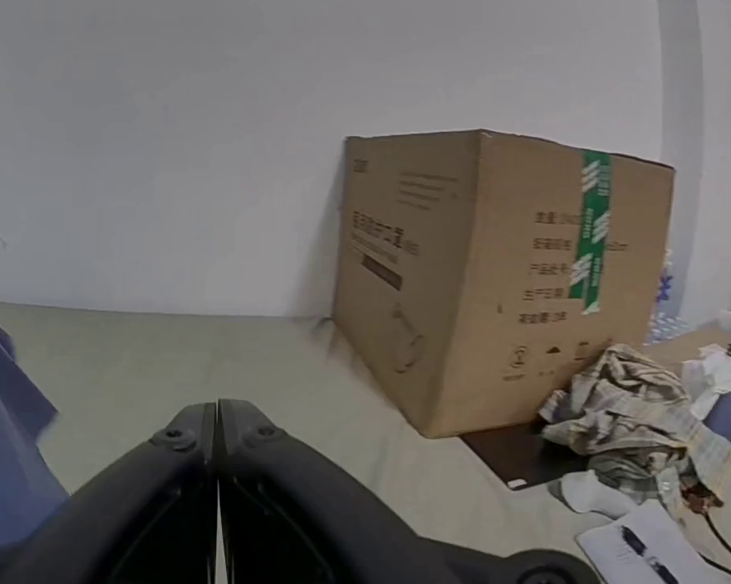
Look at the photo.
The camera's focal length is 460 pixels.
Prompt: Which one is more distant from the lens: point (149, 356) or point (555, 234)?
Response: point (149, 356)

Prompt: the depth at point (454, 179)?
Response: about 71.5 cm

Prompt: Identify the one closer to the camera: point (170, 390) or point (401, 294).
Response: point (170, 390)

Prompt: From the camera, how far is point (515, 395)?
Response: about 80.6 cm

Prompt: Depth estimate for point (398, 451), please.
Response: about 71.5 cm

Prompt: Tell me how far it is between point (170, 390) and point (555, 234).
Response: about 70.8 cm

